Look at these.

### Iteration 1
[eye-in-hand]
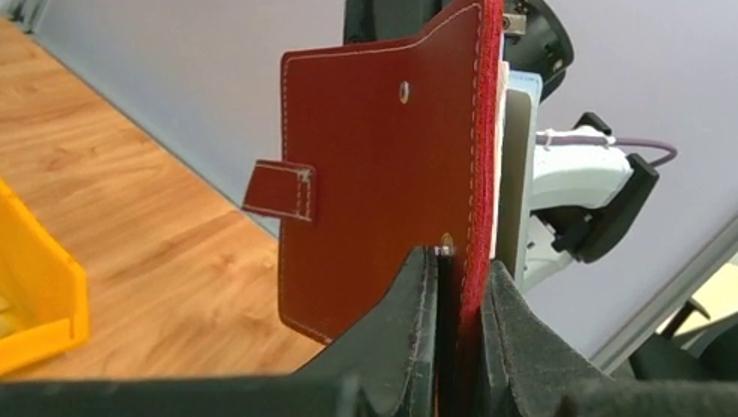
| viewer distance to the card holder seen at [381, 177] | 16.3 centimeters. |
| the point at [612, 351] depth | 89.8 centimeters. |
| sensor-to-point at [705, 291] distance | 267.8 centimeters. |
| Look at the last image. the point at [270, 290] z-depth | 86.7 centimeters. |
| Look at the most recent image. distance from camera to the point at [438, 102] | 13.4 centimeters. |

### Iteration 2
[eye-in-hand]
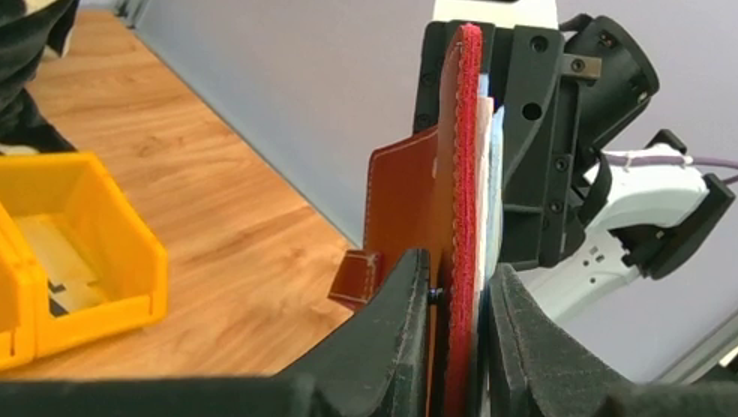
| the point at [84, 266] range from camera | 67.8 centimeters. |

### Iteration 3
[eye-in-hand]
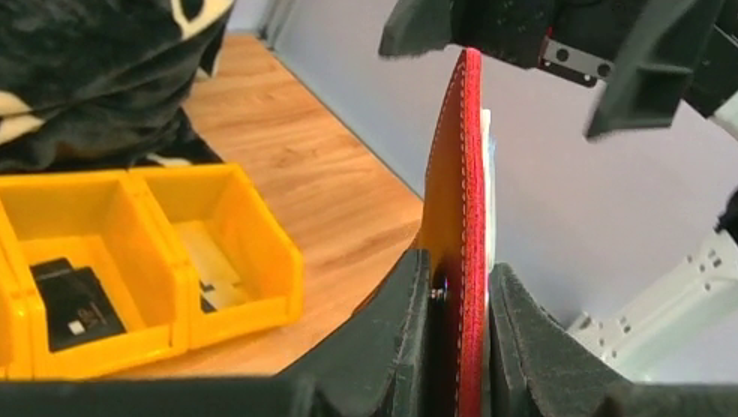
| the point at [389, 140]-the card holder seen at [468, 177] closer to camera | The card holder seen at [468, 177]. |

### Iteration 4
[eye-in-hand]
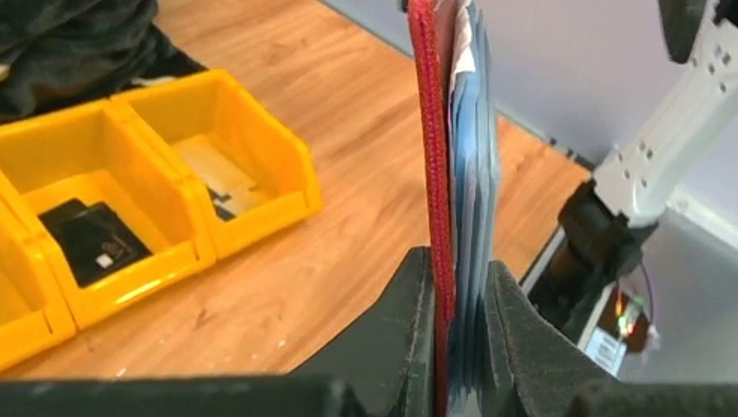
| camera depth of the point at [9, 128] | 58.5 centimeters. |
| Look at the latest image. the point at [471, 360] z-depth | 11.6 centimeters. |
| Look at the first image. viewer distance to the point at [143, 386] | 3.6 centimeters. |
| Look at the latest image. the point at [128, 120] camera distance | 61.6 centimeters. |
